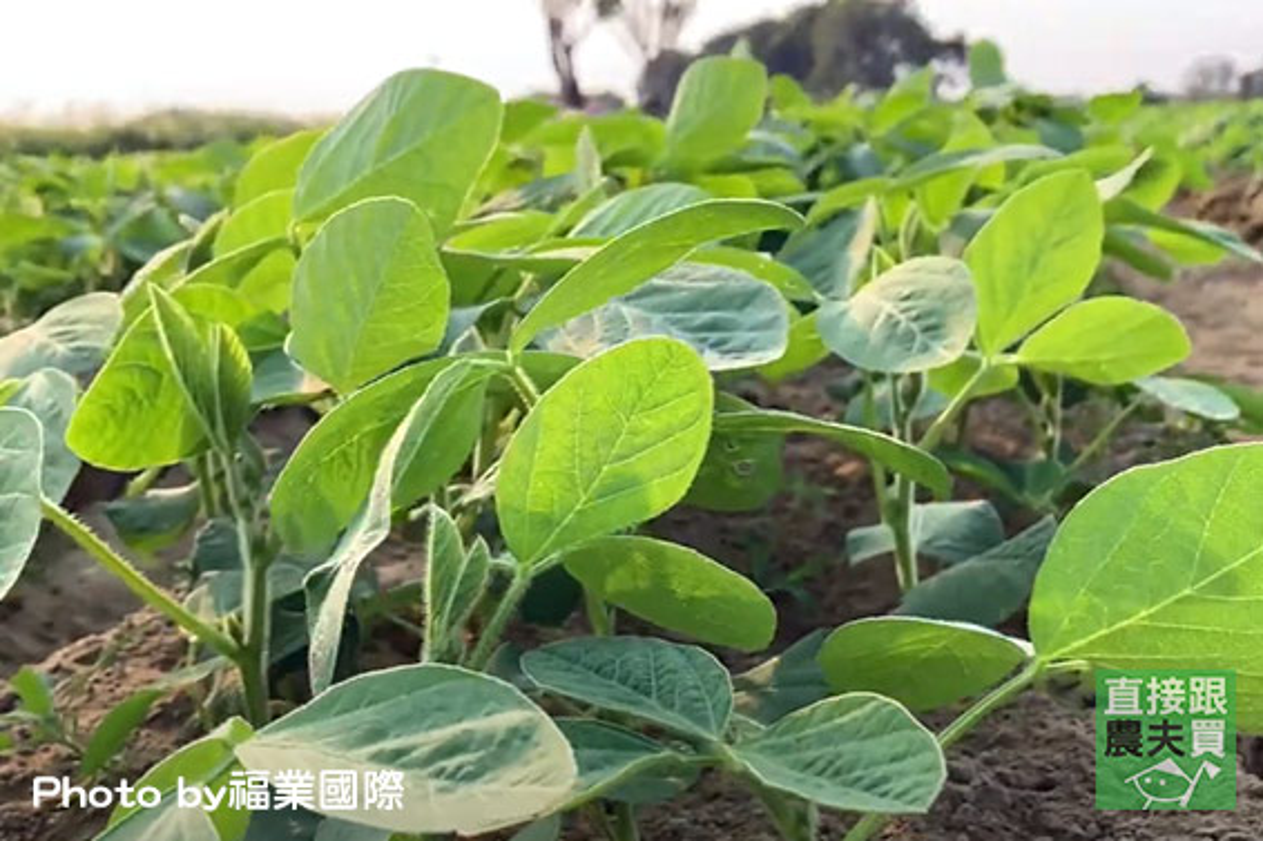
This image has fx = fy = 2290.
the green leaf at x=429, y=746 actual length: 59 mm.
the green leaf at x=429, y=746 grasp width: 31 mm.
3D distance between the plant stem at x=251, y=601 and the green leaf at x=429, y=746: 166 mm.
the green leaf at x=429, y=746 depth: 433 mm.
